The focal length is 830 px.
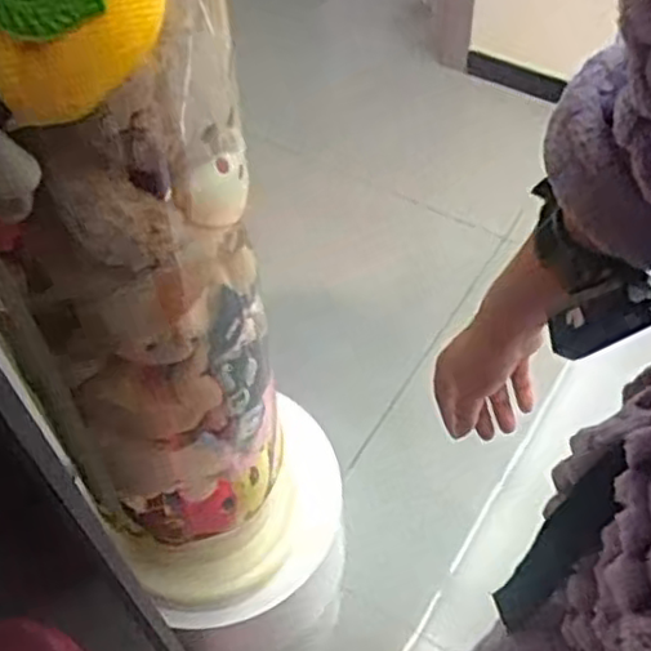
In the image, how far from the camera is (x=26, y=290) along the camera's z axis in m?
0.643

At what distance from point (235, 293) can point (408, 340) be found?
106.9 cm

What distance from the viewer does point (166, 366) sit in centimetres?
73.6

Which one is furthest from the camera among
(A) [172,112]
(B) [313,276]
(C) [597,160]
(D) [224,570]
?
(B) [313,276]

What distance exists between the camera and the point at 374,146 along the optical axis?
6.612 ft

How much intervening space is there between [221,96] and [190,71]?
4.3 centimetres

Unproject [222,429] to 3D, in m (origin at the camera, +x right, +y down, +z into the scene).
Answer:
(-0.105, 0.107, 0.831)

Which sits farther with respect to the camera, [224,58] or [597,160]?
[224,58]

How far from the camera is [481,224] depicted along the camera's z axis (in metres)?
1.945

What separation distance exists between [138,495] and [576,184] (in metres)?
0.609

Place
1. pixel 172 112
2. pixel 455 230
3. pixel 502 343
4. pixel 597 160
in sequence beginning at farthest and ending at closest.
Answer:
pixel 455 230 > pixel 502 343 > pixel 172 112 > pixel 597 160

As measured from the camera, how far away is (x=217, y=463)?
86.9cm

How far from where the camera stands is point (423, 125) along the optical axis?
7.173 ft

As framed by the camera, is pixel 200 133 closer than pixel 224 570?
Yes

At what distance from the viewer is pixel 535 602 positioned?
545 mm

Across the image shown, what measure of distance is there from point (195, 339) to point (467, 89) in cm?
168.2

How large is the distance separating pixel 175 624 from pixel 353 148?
123.7 centimetres

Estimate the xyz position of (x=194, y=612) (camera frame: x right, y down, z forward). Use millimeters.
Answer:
(-181, 396, 1109)

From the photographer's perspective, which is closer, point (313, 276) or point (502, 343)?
point (502, 343)

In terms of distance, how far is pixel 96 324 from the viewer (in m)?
0.657

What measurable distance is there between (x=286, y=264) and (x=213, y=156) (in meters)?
1.136

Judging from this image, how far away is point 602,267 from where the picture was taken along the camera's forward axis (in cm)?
49.3

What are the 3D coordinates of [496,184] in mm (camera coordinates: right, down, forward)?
(416, -340, 2057)
